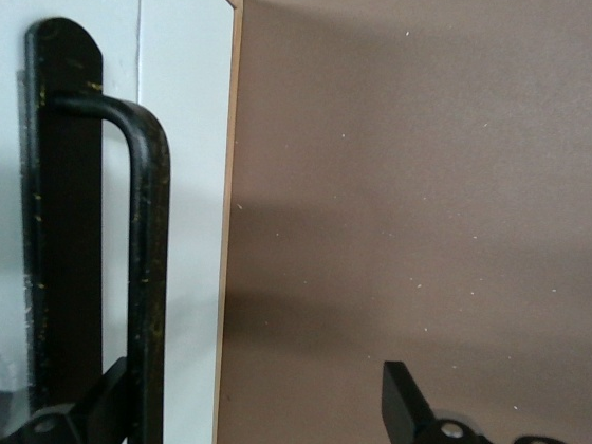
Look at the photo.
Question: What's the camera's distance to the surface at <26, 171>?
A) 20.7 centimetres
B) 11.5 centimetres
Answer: B

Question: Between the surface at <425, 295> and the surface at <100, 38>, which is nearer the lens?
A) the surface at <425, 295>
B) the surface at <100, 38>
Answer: B

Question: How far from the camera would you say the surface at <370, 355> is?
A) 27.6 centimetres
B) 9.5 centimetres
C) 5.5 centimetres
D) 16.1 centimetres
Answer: A

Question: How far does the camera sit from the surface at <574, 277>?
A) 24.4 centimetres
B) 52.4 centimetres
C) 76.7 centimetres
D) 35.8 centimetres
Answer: A

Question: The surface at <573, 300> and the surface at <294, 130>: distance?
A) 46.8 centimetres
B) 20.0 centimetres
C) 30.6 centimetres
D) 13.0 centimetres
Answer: B

